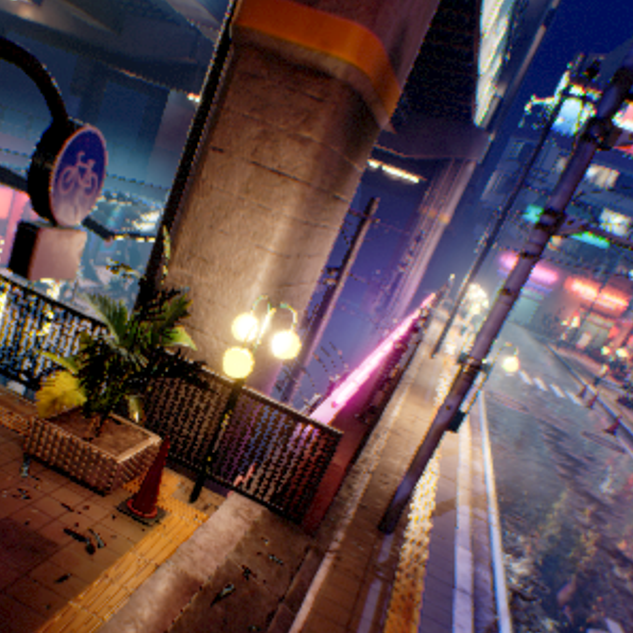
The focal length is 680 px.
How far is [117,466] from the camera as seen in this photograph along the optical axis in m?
6.22

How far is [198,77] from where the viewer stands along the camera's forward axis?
137 ft

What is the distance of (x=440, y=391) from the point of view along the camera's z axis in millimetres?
19988

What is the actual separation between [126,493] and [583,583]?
7.59 m

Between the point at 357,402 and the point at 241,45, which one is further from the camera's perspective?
the point at 357,402

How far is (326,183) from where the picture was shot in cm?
851

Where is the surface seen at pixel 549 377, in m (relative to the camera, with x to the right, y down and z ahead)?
(11.31, 3.45, 36.74)

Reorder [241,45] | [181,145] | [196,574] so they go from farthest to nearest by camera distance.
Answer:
[181,145], [241,45], [196,574]

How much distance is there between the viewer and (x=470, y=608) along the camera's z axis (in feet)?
25.4

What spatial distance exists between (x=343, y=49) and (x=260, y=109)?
100 cm

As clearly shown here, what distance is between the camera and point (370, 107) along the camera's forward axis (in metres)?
9.04

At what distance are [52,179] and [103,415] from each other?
411 centimetres

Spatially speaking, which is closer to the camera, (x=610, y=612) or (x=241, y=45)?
(x=241, y=45)

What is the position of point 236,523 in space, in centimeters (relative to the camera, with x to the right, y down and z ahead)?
(-84, 218, 684)

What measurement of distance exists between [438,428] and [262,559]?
3041mm

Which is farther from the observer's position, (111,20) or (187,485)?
(111,20)

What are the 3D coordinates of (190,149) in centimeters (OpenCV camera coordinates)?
(-165, -201, 892)

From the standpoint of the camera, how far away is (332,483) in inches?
297

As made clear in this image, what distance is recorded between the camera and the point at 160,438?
7171mm

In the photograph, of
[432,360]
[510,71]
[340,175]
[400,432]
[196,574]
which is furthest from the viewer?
[510,71]

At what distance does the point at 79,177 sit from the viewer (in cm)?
386

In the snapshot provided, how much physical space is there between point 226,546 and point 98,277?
1594 inches

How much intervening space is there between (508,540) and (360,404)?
337 centimetres
